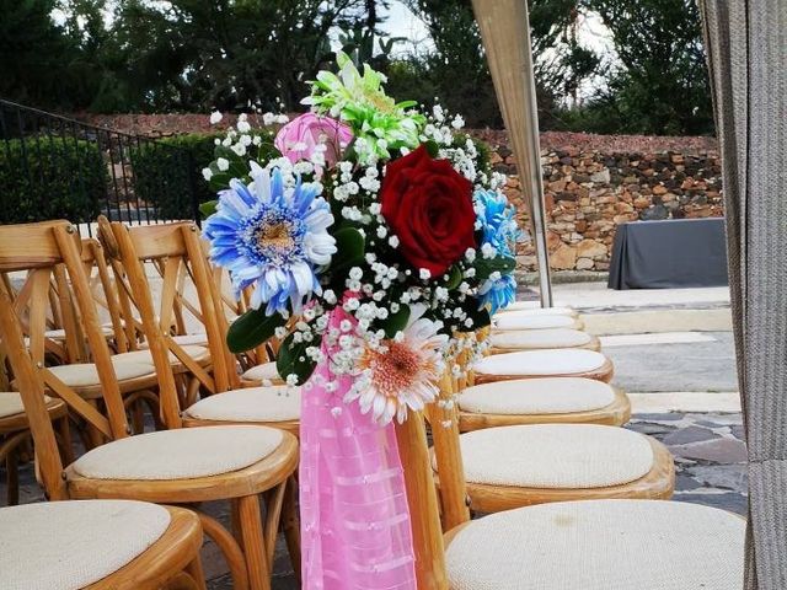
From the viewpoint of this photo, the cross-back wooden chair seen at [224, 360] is 2.64 m away.
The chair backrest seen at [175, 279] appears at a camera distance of 2.56 m.
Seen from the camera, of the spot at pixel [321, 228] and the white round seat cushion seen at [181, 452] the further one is the white round seat cushion seen at [181, 452].
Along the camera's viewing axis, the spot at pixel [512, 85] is 3.24 m out.
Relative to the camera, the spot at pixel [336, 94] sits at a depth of 1.51 m.
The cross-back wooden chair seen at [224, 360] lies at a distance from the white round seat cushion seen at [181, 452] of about 0.61 m.
